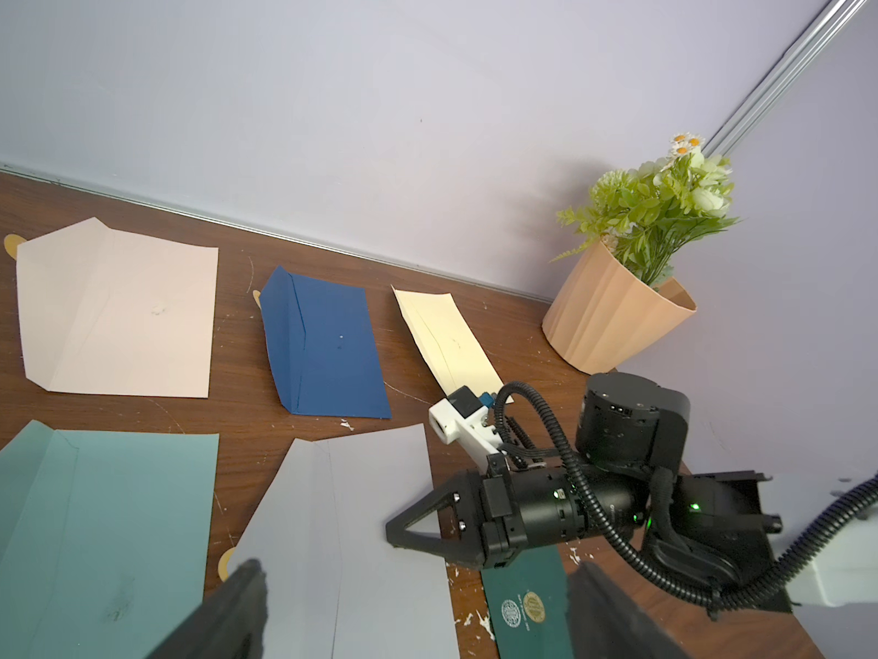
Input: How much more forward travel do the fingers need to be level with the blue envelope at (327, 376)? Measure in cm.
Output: 30.2
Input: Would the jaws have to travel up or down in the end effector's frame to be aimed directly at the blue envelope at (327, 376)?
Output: down
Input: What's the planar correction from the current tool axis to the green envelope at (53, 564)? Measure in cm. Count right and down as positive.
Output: (-22.7, 12.3)
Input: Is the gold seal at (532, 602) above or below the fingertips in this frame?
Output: below
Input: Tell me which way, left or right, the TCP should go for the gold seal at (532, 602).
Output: right
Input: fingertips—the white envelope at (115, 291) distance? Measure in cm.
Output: 42.8
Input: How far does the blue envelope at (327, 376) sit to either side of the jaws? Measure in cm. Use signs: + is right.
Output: -9.8
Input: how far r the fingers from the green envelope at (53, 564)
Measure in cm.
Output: 27.3
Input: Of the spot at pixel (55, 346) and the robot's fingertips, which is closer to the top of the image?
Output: the spot at pixel (55, 346)
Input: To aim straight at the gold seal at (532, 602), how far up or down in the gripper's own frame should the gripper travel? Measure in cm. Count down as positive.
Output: 26.8
